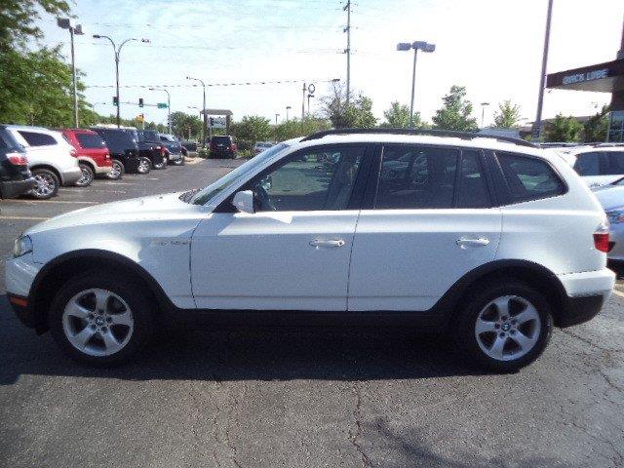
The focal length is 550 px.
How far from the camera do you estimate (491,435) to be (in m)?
3.25

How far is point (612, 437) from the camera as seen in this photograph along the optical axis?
3.25 meters

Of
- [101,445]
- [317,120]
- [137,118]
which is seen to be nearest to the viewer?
[101,445]

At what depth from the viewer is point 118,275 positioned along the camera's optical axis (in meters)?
3.90

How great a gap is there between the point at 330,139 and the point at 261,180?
23.5 inches

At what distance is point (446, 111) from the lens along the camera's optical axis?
50.6 metres

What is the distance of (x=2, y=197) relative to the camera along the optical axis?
11.4 m

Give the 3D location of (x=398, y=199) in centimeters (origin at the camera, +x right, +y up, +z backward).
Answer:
(62, 25, -398)

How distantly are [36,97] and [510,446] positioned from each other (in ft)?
83.9

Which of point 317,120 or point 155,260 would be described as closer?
point 155,260

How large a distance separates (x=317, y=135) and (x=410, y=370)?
6.31 feet

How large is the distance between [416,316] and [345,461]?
1319mm

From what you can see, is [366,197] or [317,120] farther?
[317,120]

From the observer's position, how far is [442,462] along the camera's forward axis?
2.95 m

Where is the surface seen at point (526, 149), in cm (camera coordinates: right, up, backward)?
(164, 64, -418)

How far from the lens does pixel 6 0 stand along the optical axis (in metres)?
21.3

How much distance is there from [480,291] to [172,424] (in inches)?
90.3

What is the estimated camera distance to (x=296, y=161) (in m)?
4.05

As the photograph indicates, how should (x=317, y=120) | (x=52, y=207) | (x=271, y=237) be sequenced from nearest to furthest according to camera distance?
(x=271, y=237)
(x=52, y=207)
(x=317, y=120)

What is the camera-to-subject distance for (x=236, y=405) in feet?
11.6

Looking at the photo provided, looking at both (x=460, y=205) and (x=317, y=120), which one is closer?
(x=460, y=205)

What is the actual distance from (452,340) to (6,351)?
3419mm

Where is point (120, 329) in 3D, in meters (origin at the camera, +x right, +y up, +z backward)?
(-1.39, -0.69, -3.98)
